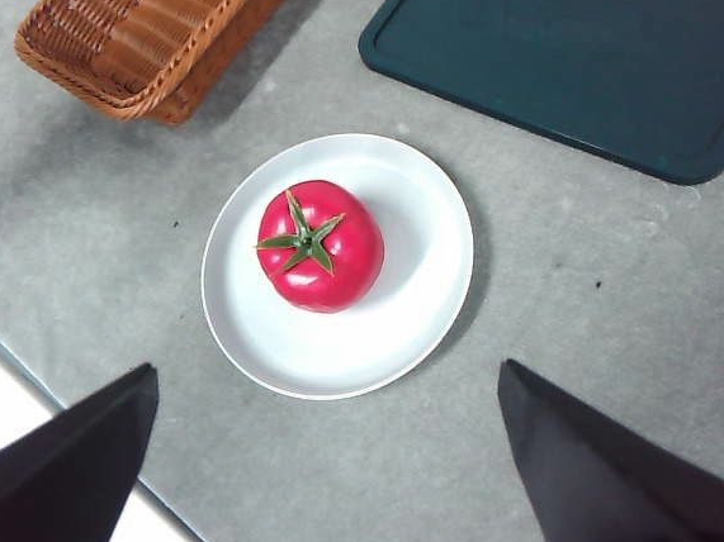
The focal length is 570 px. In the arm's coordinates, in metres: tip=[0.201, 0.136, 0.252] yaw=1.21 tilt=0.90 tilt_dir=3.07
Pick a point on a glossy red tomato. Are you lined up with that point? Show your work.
Glossy red tomato: at (318, 246)
Going straight down, the gripper lands at: (469, 480)
Gap right in the image ≈ -0.062 m
Gap up in the image ≈ 0.118 m
Image right, in the arm's axes = (cos(yaw), sin(yaw)) = (cos(1.21), sin(1.21)) = (0.353, 0.936)
Image up, in the arm's axes = (-sin(yaw), cos(yaw)) = (-0.936, 0.353)
Move = gap right · image right + gap up · image up = -0.062 · (0.353, 0.936) + 0.118 · (-0.936, 0.353) = (-0.132, -0.016) m
Target = tip + move = (0.201, 0.136) + (-0.132, -0.016) = (0.069, 0.120) m
Distance to move = √((-0.132)² + (-0.016)²) = 0.133 m
Lined up (within 0.02 m)? 0.133 ≥ 0.02, so no
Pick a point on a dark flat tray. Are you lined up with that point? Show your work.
Dark flat tray: at (559, 47)
Going straight down, the gripper lands at: (469, 480)
Gap right in the image ≈ 0.093 m
Gap up in the image ≈ 0.275 m
Image right, in the arm's axes = (cos(yaw), sin(yaw)) = (cos(1.21), sin(1.21)) = (0.353, 0.936)
Image up, in the arm's axes = (-sin(yaw), cos(yaw)) = (-0.936, 0.353)
Move = gap right · image right + gap up · image up = 0.093 · (0.353, 0.936) + 0.275 · (-0.936, 0.353) = (-0.225, 0.184) m
Target = tip + move = (0.201, 0.136) + (-0.225, 0.184) = (-0.024, 0.320) m
Distance to move = √((-0.225)² + 0.184²) = 0.291 m
Lined up (within 0.02 m)? 0.291 ≥ 0.02, so no
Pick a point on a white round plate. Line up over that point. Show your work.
White round plate: at (420, 284)
Going straight down, the gripper lands at: (469, 480)
Gap right in the image ≈ -0.017 m
Gap up in the image ≈ 0.115 m
Image right, in the arm's axes = (cos(yaw), sin(yaw)) = (cos(1.21), sin(1.21)) = (0.353, 0.936)
Image up, in the arm's axes = (-sin(yaw), cos(yaw)) = (-0.936, 0.353)
Move = gap right · image right + gap up · image up = -0.017 · (0.353, 0.936) + 0.115 · (-0.936, 0.353) = (-0.114, 0.025) m
Target = tip + move = (0.201, 0.136) + (-0.114, 0.025) = (0.087, 0.161) m
Distance to move = √((-0.114)² + 0.025²) = 0.117 m
Already lined up (within 0.02 m)? 0.117 ≥ 0.02, so no
